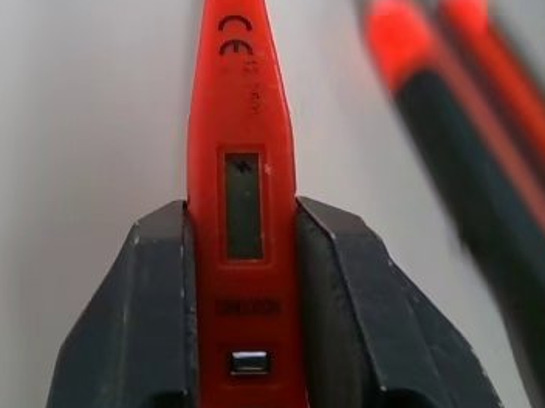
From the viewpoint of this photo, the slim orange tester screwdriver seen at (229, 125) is 9.2 centimetres away.
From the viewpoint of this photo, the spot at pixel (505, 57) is 14.1 centimetres away.
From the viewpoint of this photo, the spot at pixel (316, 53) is 14.1 centimetres away.
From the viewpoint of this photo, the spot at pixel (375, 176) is 13.2 centimetres away.
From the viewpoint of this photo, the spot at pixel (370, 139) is 13.6 centimetres away.
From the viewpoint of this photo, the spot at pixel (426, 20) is 14.4 centimetres away.
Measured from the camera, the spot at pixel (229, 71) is 9.4 centimetres away.
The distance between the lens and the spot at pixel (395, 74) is 14.1 centimetres.
